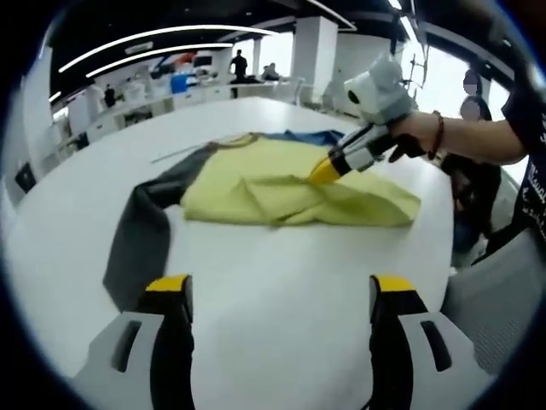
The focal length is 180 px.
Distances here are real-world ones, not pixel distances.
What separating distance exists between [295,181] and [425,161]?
579 mm

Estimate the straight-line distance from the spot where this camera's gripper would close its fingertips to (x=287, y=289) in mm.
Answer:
54

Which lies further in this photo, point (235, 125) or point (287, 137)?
point (235, 125)

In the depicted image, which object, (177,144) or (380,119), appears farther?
(177,144)

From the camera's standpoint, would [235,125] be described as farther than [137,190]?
Yes

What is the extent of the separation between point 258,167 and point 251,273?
208mm

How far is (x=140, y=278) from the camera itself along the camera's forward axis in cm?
14.2

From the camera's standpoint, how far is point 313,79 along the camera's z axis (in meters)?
3.482

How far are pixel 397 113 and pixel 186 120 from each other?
0.710 metres

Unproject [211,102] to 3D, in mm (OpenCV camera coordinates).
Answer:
(-392, -562, 869)

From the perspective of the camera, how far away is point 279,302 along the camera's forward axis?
152 millimetres

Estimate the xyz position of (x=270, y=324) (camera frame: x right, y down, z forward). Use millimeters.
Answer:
(-9, 109, 135)

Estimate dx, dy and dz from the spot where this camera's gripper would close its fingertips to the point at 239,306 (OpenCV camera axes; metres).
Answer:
(-0.035, 0.047, 0.022)

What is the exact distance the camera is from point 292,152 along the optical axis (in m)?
0.393

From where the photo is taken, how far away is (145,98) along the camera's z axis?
4.788ft

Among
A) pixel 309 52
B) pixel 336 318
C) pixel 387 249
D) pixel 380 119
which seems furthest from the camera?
pixel 309 52

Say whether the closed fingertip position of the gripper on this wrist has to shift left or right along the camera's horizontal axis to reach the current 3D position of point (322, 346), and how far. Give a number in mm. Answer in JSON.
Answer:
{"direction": "right", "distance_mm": 41}

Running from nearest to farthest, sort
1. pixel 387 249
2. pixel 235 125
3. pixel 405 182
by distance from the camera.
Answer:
1. pixel 387 249
2. pixel 405 182
3. pixel 235 125

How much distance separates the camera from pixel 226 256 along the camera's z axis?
0.614 ft

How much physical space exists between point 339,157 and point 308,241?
113 mm

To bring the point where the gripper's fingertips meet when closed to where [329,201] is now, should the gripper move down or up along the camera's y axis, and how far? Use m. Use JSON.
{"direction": "up", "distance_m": 0.051}

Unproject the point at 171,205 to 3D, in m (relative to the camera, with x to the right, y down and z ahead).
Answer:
(-0.165, 0.006, 0.239)

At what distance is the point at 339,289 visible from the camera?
164mm

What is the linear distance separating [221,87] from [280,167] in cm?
232.8

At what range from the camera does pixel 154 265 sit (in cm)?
16.1

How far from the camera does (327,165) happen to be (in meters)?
0.232

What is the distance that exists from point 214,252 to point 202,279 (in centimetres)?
3.6
